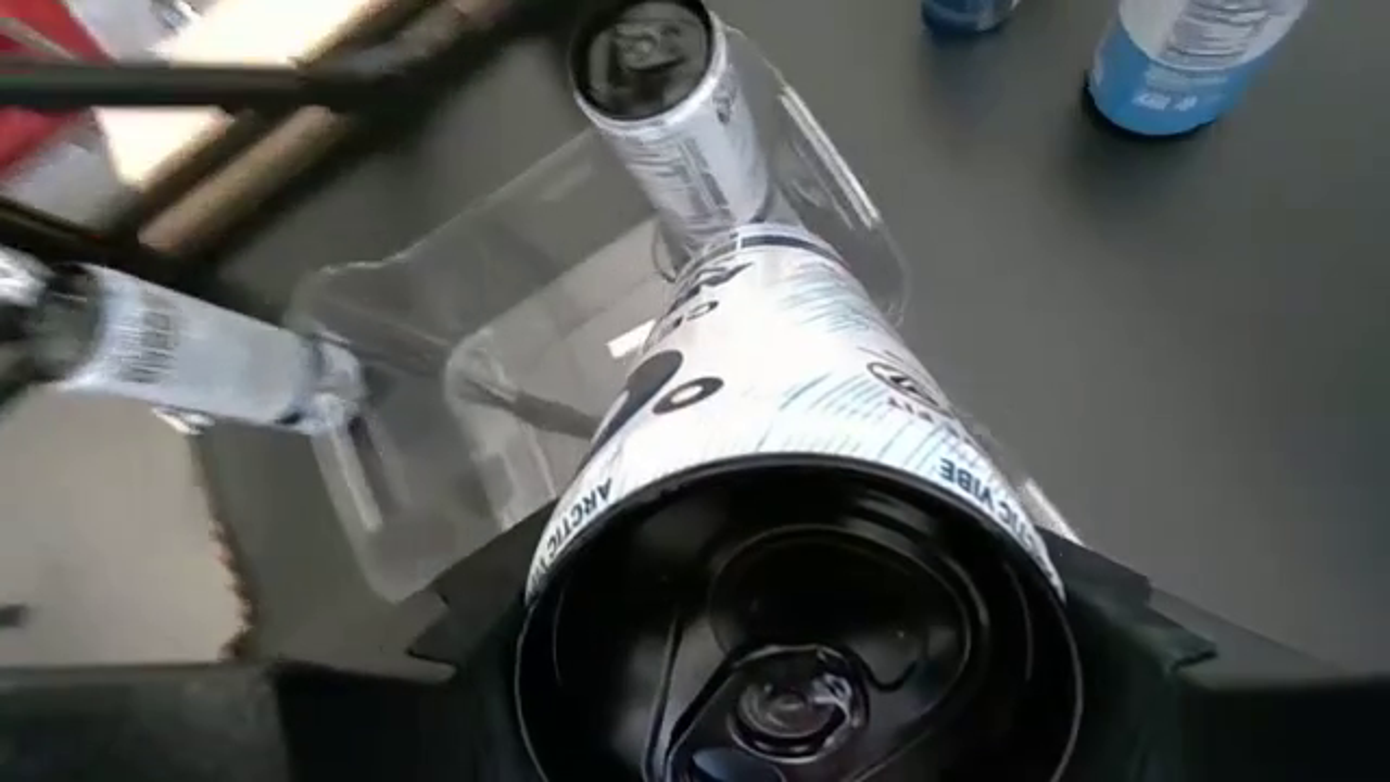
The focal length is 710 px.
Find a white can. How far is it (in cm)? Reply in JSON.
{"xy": [133, 339], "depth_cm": 30.4}
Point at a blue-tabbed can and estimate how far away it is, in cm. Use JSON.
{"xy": [1184, 46], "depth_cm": 28.0}
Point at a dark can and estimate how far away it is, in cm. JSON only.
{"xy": [798, 620], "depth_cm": 7.2}
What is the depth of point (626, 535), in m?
0.070
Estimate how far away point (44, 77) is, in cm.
35.9
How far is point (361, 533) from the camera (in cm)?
42.2
